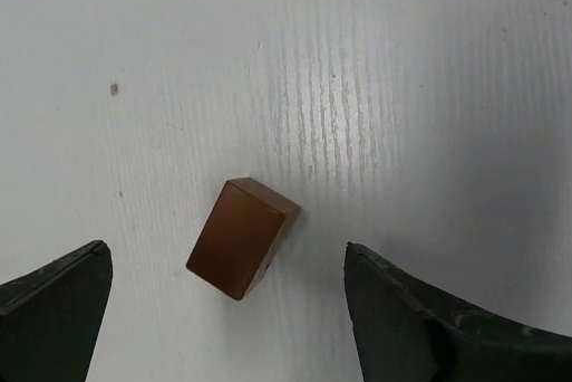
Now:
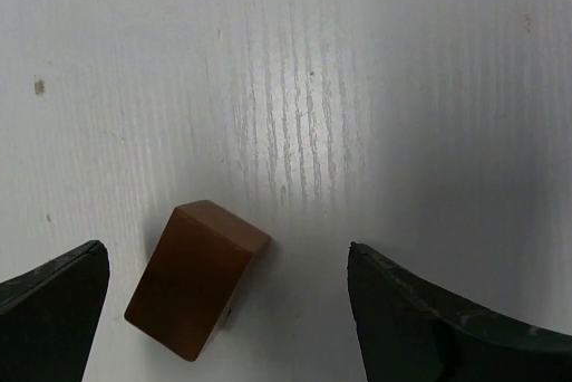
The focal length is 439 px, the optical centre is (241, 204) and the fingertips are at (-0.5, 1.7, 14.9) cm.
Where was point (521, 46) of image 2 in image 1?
[498, 52]
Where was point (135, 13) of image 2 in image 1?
[192, 29]
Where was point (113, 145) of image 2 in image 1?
[173, 135]
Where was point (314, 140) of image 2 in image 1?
[335, 128]
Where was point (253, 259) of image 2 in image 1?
[284, 224]
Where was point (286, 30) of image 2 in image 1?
[312, 42]
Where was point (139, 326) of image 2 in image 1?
[199, 271]
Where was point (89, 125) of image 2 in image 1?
[154, 119]
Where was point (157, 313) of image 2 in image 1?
[210, 265]
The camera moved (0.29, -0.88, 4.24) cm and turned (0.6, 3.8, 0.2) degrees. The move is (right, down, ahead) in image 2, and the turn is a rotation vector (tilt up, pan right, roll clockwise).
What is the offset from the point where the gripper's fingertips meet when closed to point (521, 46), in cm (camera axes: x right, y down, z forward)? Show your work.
Same point in image 1: (498, 52)
Lens distortion: small
Corrected for the turn = (498, 52) rotated by (-0.6, -3.8, -0.2) degrees = (459, 62)
Disparity in x = 459 - 521 = -62 px
Pixels from centre = 459 - 241 = 218 px
Depth = (focal length * move right - pixels from centre * move ahead) / disparity = (439 * 0.29 - 218 * 4.24) / (-62) = (127.31 - 924.32) / (-62) = -797.01 / (-62) = 12.9 cm
Right of the camera = (x - centre x) * depth / focal length = (521 - 241) * 12.9 / 439 = 8.2 cm
Down from the camera = (y - centre y) * depth / focal length = (46 - 204) * 12.9 / 439 = -4.6 cm
From the fingertips = (right, down, depth) - fingertips = (8.2, -4.6, 12.9) - (-0.5, 1.7, 14.9) = (8.7, -6.3, -2.0) cm
Would closing now pinch that exact spot? no
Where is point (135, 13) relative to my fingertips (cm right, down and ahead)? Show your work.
Same point in image 1: (192, 29)
Lens distortion: small
Corrected for the turn = (192, 29) rotated by (-0.6, -3.8, -0.2) degrees = (162, 33)
Disparity in x = 162 - 135 = 27 px
Pixels from centre = 162 - 241 = -79 px
Depth = (focal length * move right - pixels from centre * move ahead) / disparity = (439 * 0.29 - (-79) * 4.24) / 27 = (127.31 - (-334.96)) / 27 = 462.27 / 27 = 17.1 cm
Right of the camera = (x - centre x) * depth / focal length = (135 - 241) * 17.1 / 439 = -4.1 cm
Down from the camera = (y - centre y) * depth / focal length = (13 - 204) * 17.1 / 439 = -7.4 cm
From the fingertips = (right, down, depth) - fingertips = (-4.1, -7.4, 17.1) - (-0.5, 1.7, 14.9) = (-3.6, -9.1, 2.2) cm
Would closing now pinch that exact spot? no
